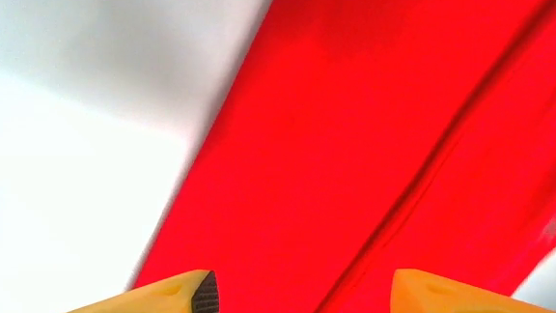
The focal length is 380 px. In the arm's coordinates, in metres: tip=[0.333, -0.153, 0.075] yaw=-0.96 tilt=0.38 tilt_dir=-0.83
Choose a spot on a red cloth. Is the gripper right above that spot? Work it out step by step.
Red cloth: pixel (410, 121)
Going straight down, the gripper lands at: (245, 185)
Gap right in the image ≈ 0.069 m
Gap up in the image ≈ 0.017 m
Image right, in the arm's axes = (cos(yaw), sin(yaw)) = (cos(-0.96), sin(-0.96)) = (0.574, -0.819)
Image up, in the arm's axes = (-sin(yaw), cos(yaw)) = (0.819, 0.574)
Move = gap right × image right + gap up × image up = 0.069 × (0.574, -0.819) + 0.017 × (0.819, 0.574) = (0.054, -0.047) m
Target = tip + move = (0.333, -0.153) + (0.054, -0.047) = (0.387, -0.200) m
Distance to move = √(0.054² + (-0.047)²) = 0.072 m
Lined up (within 0.02 m)? 0.072 ≥ 0.02, so no
